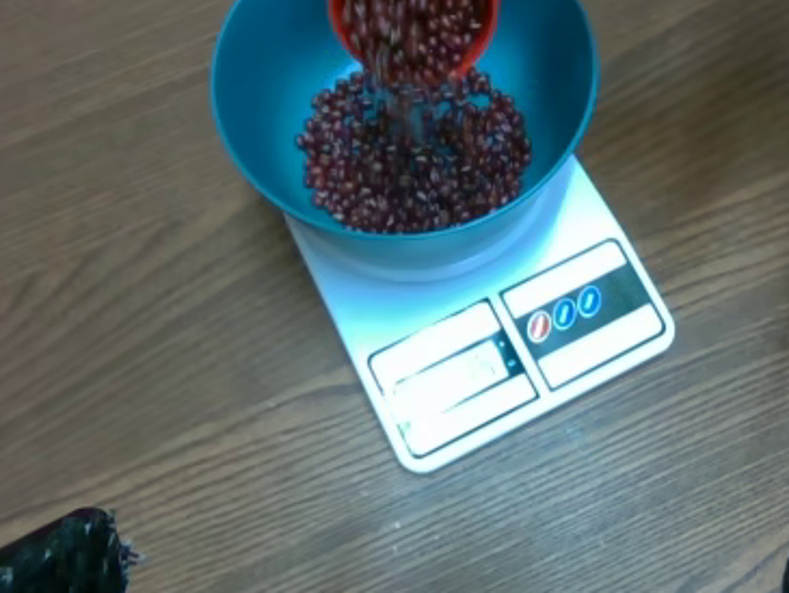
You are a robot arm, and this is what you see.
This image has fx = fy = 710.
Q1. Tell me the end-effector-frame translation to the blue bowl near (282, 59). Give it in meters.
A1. left by 0.090 m, up by 0.028 m, forward by 0.291 m

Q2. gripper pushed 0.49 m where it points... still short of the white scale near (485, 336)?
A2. no

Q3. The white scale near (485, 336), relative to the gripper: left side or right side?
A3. right

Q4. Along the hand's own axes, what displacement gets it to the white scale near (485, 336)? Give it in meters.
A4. right by 0.010 m, down by 0.096 m, forward by 0.234 m

